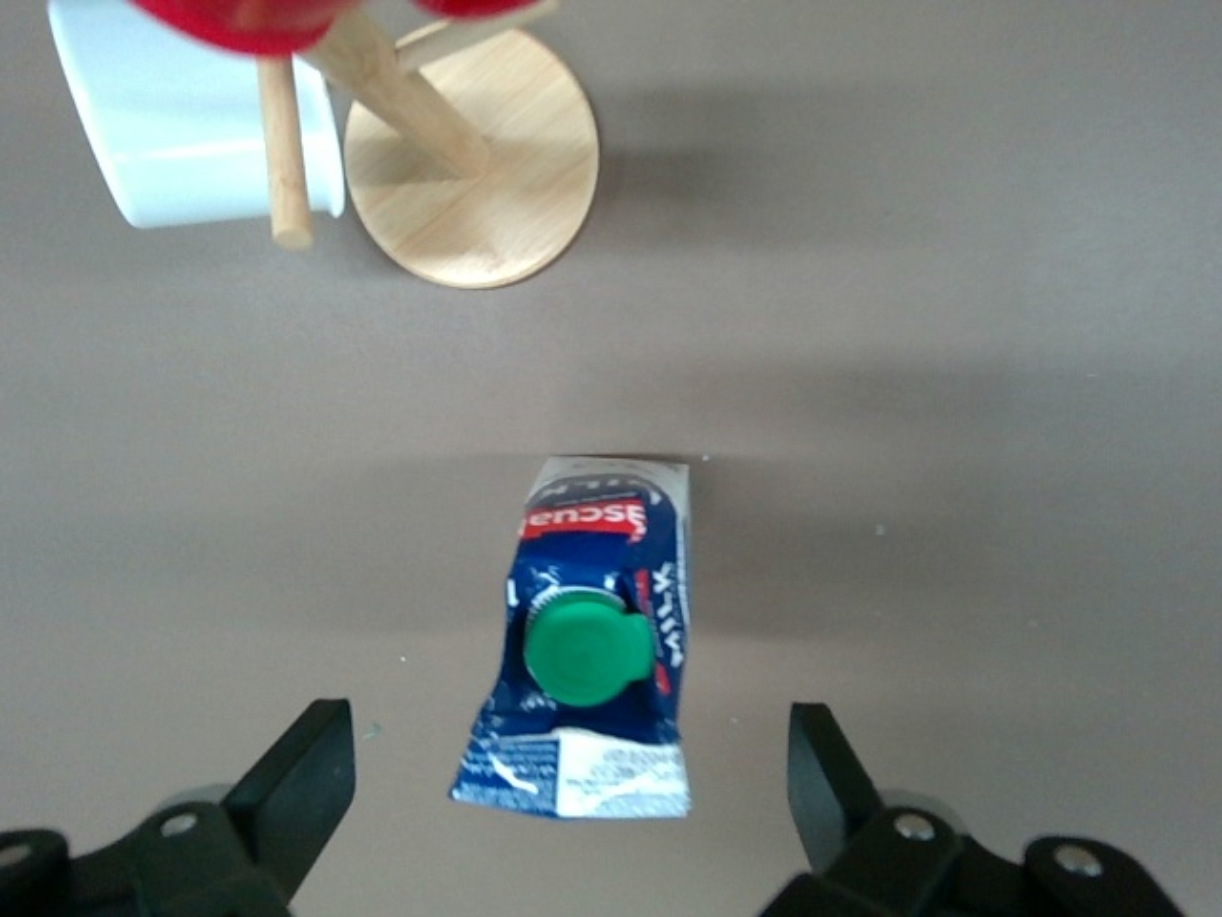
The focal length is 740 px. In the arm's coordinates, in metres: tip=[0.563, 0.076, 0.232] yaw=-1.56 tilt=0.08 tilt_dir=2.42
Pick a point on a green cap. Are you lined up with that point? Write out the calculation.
Green cap: pixel (587, 644)
Where the gripper would land: (588, 666)
Error right in the image ≈ -0.001 m
Error up in the image ≈ 0.007 m
Image right, in the arm's axes = (cos(yaw), sin(yaw)) = (cos(-1.56), sin(-1.56)) = (0.011, -1.000)
Image up, in the arm's axes = (-sin(yaw), cos(yaw)) = (1.000, 0.011)
Move = error right × image right + error up × image up = -0.001 × (0.011, -1.000) + 0.007 × (1.000, 0.011) = (0.007, 0.001) m
Goal = tip + move = (0.563, 0.076) + (0.007, 0.001) = (0.570, 0.077) m
Distance to move = √(0.007² + 0.001²) = 0.007 m
Lined up (within 0.02 m)? 0.007 < 0.02, so yes
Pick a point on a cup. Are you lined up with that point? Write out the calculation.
Cup: pixel (167, 104)
Where the gripper would land: (588, 666)
Error right in the image ≈ -0.119 m
Error up in the image ≈ 0.159 m
Image right, in the arm's axes = (cos(yaw), sin(yaw)) = (cos(-1.56), sin(-1.56)) = (0.011, -1.000)
Image up, in the arm's axes = (-sin(yaw), cos(yaw)) = (1.000, 0.011)
Move = error right × image right + error up × image up = -0.119 × (0.011, -1.000) + 0.159 × (1.000, 0.011) = (0.158, 0.121) m
Goal = tip + move = (0.563, 0.076) + (0.158, 0.121) = (0.721, 0.197) m
Distance to move = √(0.158² + 0.121²) = 0.199 m
Lined up (within 0.02 m)? 0.199 ≥ 0.02, so no
